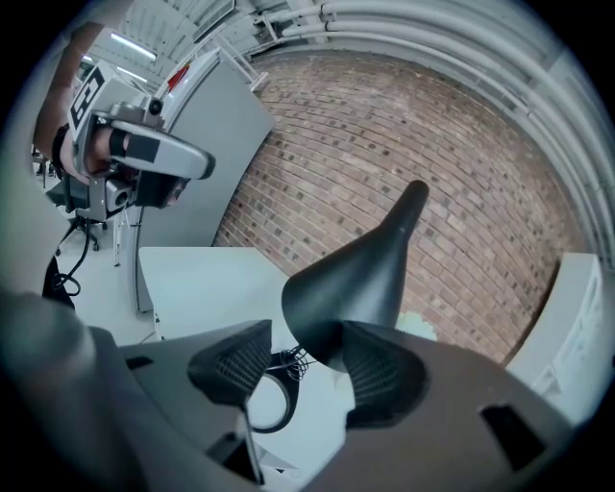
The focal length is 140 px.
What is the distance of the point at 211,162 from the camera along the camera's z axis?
0.334 feet

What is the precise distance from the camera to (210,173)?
0.110 m

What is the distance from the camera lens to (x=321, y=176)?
2.323 feet

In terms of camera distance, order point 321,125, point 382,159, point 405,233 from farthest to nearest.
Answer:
point 321,125
point 382,159
point 405,233

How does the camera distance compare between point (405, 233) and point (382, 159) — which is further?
point (382, 159)

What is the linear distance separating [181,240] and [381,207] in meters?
1.100

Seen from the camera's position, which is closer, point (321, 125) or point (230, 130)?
point (230, 130)

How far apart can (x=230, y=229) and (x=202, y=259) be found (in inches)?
19.86

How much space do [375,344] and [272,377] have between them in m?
0.341

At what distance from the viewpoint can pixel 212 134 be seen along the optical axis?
0.504 m

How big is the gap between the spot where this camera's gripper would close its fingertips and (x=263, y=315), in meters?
0.420

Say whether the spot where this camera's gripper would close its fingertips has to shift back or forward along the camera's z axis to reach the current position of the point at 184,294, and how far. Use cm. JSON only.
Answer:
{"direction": "forward", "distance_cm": 22.0}

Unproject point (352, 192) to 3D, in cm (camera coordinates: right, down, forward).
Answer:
(21.0, -26.0, 65.8)

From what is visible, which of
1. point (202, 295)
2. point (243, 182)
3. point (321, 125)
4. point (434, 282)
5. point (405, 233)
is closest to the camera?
point (405, 233)

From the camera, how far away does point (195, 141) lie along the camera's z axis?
462 millimetres

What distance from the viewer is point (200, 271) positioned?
43.6 centimetres

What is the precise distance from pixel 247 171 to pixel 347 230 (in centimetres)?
77.2

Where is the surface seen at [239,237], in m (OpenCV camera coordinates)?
(-0.458, -0.057, 0.905)

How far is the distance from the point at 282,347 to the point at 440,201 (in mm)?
869

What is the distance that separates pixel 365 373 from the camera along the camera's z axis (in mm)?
76

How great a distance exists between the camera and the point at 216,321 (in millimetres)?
333

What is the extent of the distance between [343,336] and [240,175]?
976mm

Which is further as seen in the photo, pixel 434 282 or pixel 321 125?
pixel 321 125

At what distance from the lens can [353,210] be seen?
2.163 ft

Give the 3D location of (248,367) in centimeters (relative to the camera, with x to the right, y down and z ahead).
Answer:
(-3.7, 7.5, 7.0)

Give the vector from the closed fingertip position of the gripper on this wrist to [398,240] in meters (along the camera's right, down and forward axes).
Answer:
(0.106, -0.059, 0.038)

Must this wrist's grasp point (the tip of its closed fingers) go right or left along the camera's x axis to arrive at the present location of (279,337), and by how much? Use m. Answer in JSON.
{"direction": "left", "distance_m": 0.088}
